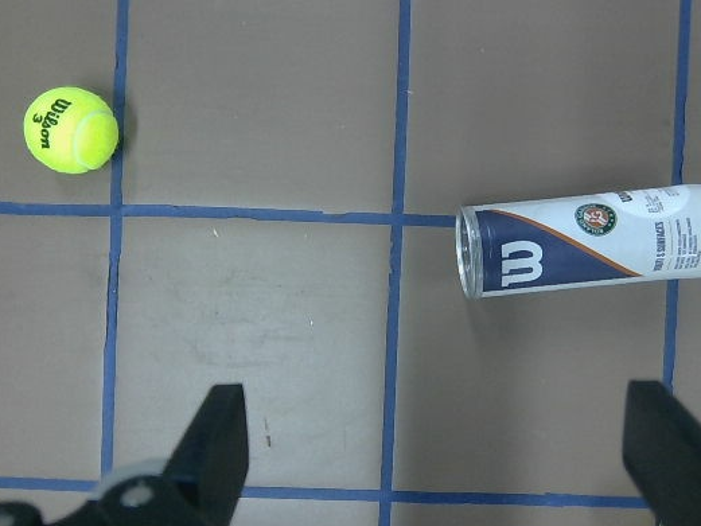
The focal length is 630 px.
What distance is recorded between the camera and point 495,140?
0.529m

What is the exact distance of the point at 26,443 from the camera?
1.827ft

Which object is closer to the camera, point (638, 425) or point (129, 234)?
point (638, 425)

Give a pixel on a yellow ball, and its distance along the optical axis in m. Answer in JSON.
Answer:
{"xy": [70, 129], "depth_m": 0.487}

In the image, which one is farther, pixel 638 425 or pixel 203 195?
pixel 203 195

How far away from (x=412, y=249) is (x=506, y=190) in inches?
3.76

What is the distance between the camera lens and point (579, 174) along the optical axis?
1.731 feet

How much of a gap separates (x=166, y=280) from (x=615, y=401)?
0.399 metres

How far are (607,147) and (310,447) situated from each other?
1.188 ft

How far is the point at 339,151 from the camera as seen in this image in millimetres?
535

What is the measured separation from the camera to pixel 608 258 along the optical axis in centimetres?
45.7

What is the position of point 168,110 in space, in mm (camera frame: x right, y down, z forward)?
(-154, -129, 540)

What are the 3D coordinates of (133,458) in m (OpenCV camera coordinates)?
(-0.184, 0.166, 0.553)

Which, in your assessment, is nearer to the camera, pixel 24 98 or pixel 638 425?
pixel 638 425

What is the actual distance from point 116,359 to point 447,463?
29.6 centimetres

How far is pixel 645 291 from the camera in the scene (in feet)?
1.736

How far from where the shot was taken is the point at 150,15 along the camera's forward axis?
537 mm

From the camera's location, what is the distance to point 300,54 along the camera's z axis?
0.533 meters
